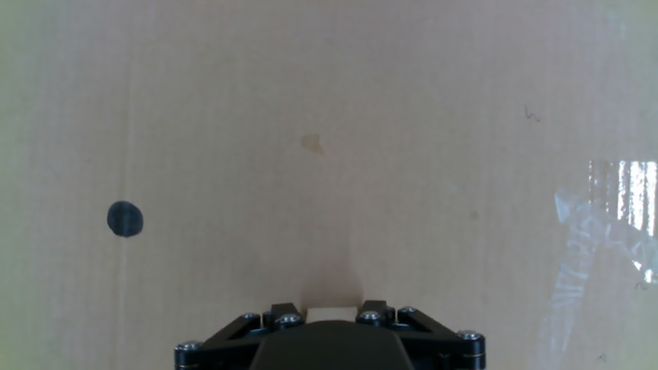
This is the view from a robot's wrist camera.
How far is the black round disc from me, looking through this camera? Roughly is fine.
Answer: 0.29 m.
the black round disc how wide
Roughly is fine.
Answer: 0.02 m.
